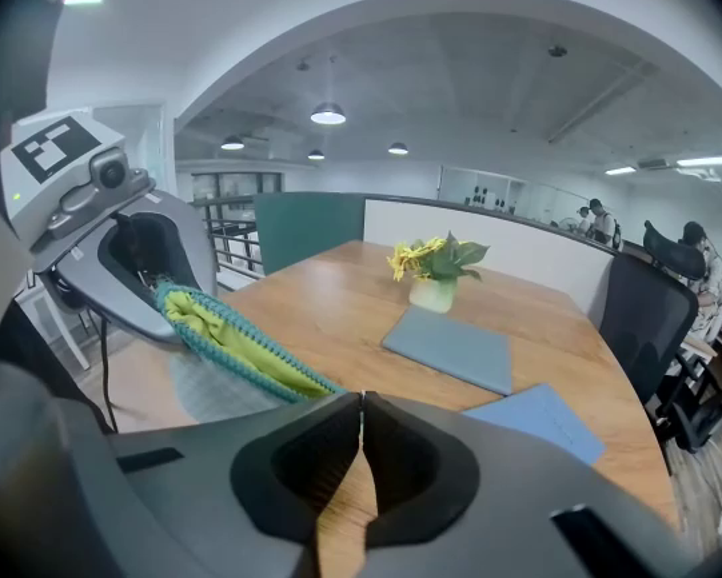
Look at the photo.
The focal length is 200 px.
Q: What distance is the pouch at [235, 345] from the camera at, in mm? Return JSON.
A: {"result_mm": 84}
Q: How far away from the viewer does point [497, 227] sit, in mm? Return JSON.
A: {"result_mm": 672}
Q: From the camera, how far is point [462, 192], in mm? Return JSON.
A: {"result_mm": 4397}
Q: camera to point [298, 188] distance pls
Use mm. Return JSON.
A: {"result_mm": 5096}
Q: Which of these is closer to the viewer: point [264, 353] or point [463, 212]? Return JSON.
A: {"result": "point [264, 353]"}
